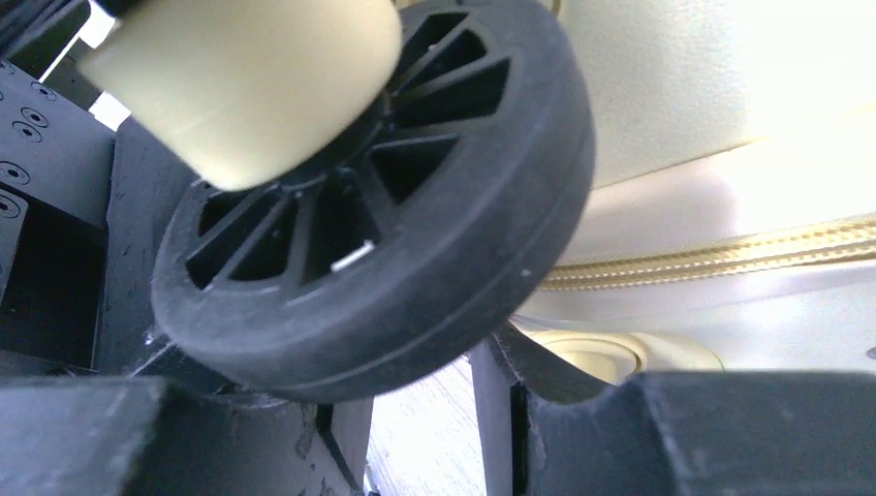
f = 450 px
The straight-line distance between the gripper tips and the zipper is 70 mm.
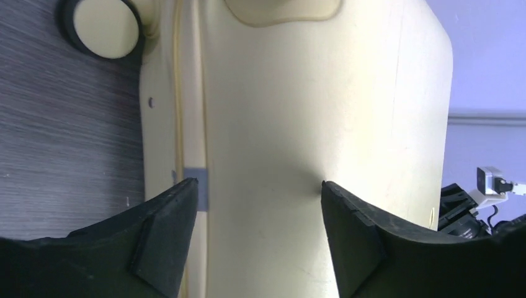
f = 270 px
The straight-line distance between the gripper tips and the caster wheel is 209 mm.
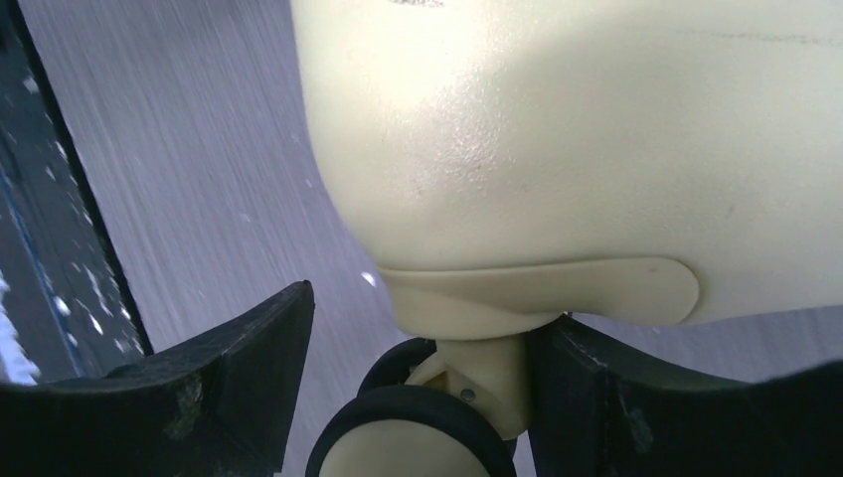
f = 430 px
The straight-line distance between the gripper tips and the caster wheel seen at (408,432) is 55 mm.
